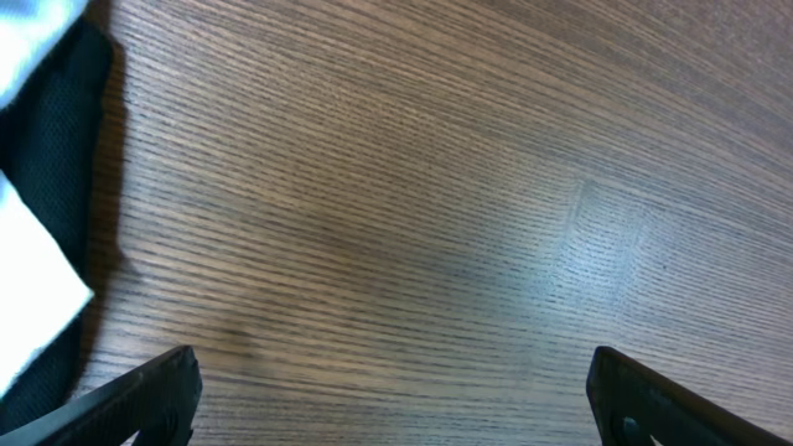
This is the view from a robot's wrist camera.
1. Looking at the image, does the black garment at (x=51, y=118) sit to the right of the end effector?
no
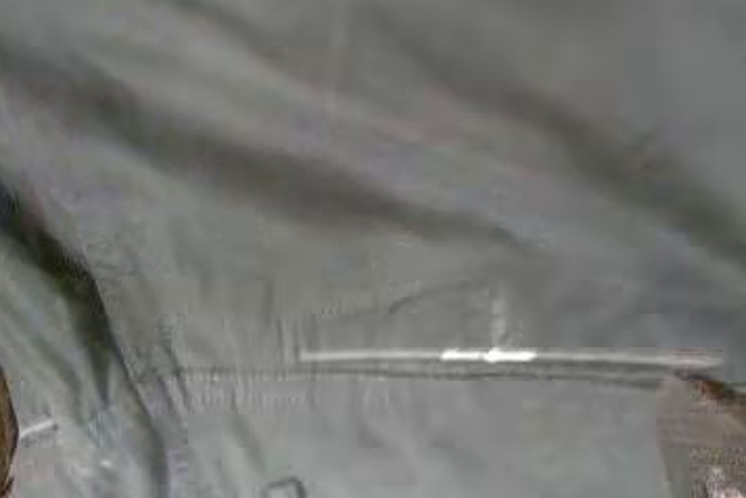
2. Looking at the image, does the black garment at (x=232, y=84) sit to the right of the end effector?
no
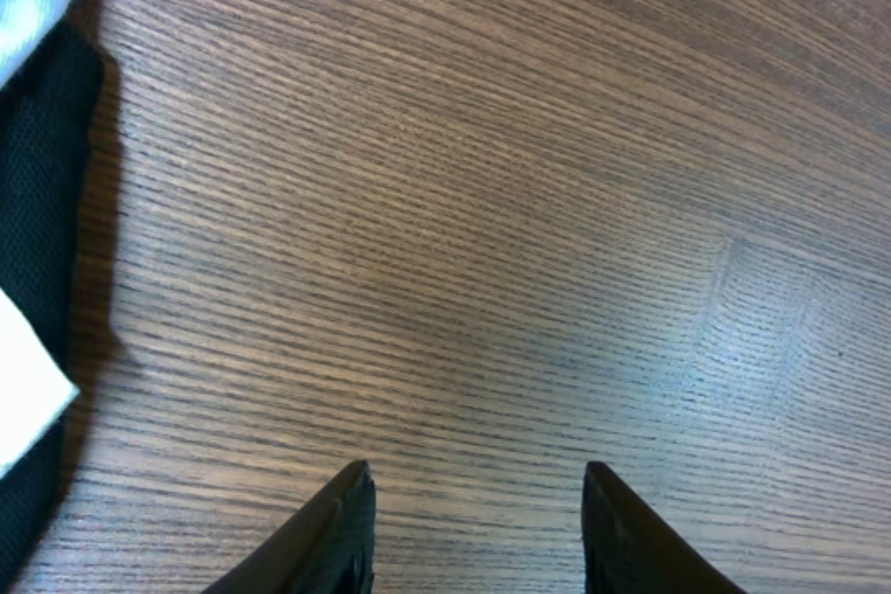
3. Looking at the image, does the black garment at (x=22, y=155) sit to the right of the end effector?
no
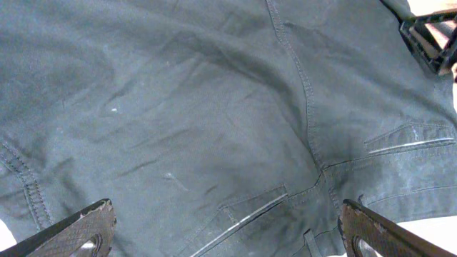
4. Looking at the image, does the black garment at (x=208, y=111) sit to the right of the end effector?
no
